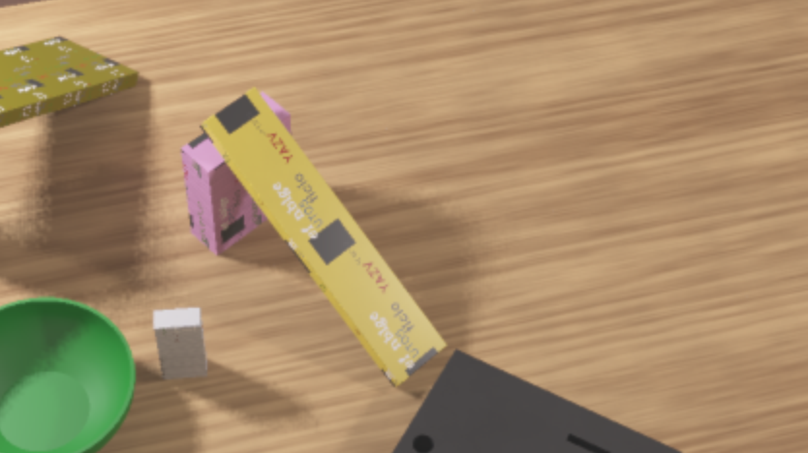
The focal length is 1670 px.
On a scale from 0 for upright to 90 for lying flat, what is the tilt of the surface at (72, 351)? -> 55°
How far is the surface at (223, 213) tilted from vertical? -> 0°
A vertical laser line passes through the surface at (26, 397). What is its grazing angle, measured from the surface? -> 90°
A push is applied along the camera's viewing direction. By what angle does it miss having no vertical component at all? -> 53°
